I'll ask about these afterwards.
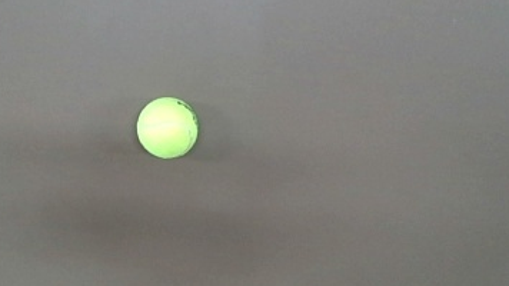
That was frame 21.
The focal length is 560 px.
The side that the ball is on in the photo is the left.
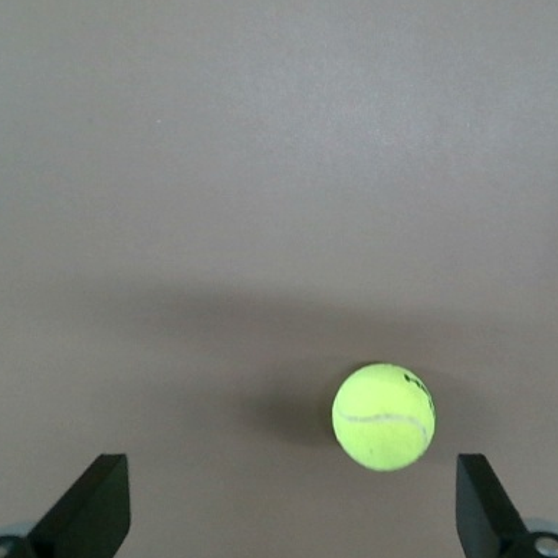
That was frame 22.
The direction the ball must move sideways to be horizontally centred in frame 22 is left.
